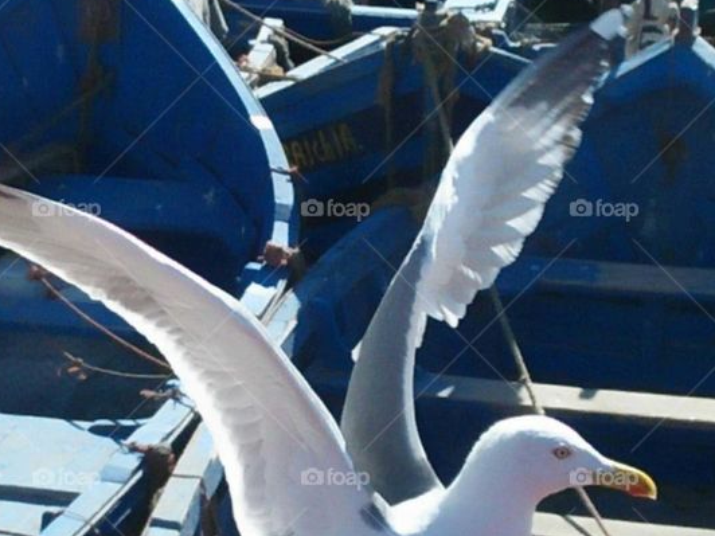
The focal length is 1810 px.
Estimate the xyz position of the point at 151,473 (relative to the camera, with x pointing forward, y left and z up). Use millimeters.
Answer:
(6135, 704, -701)

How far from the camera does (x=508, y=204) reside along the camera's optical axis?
4.84 meters

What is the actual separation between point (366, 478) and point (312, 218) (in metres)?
4.84

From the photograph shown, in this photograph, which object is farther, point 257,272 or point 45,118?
point 45,118

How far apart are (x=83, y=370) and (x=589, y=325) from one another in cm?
236

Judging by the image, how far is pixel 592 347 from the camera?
832 centimetres

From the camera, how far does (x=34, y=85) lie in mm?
9004

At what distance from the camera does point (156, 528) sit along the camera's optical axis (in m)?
5.69

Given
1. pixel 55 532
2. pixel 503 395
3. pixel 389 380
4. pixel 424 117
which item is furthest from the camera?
pixel 424 117

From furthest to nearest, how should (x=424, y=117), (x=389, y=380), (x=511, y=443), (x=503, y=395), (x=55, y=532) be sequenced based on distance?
(x=424, y=117), (x=503, y=395), (x=55, y=532), (x=389, y=380), (x=511, y=443)

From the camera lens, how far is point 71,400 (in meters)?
7.53

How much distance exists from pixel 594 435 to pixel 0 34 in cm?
356

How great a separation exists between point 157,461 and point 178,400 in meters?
0.47

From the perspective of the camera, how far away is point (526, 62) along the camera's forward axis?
8655mm

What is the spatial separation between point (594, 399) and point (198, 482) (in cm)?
192

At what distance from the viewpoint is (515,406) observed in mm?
7208

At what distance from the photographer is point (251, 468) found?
3.97 metres

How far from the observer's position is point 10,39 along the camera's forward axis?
8.87 metres

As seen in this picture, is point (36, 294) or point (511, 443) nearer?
point (511, 443)

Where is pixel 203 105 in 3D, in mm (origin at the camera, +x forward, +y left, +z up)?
(8674, 740, 782)

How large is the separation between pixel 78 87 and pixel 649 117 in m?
2.85

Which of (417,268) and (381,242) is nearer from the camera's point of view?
(417,268)

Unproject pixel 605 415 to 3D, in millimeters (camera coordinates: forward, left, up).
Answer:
(7100, -972, -580)
